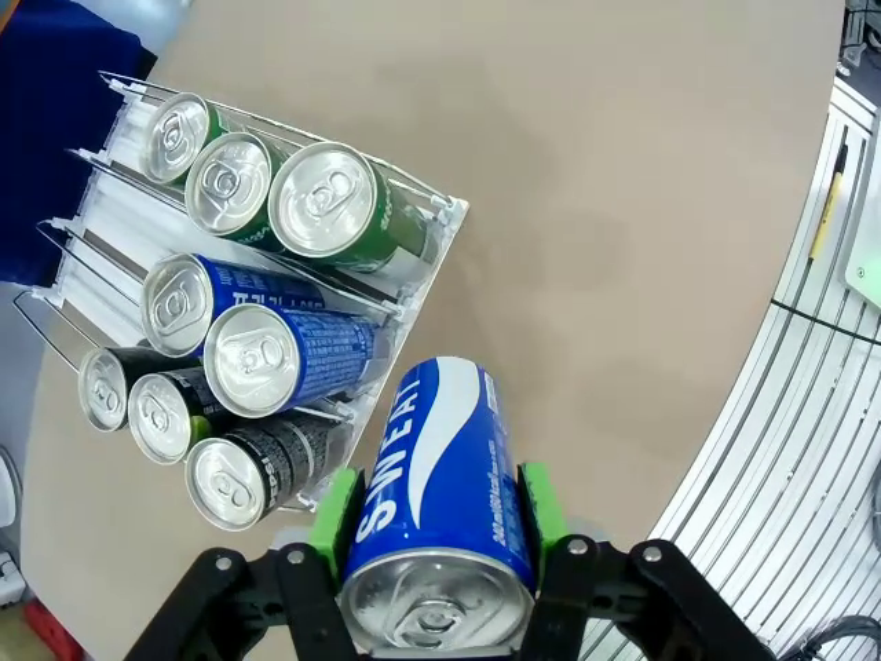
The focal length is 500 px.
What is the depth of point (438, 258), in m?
0.34
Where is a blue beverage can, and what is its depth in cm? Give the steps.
Location: (273, 361)
Endpoints: (292, 406), (301, 310)
Span in pixels = √((301 − 292)² + (406 − 310)²) = 96 px
Real span ≈ 4.5 cm
Distance = focal length × real span / span in pixels = 500 × 4.5 / 96 = 23.4 cm
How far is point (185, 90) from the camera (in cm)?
38.5
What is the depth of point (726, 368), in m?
0.31
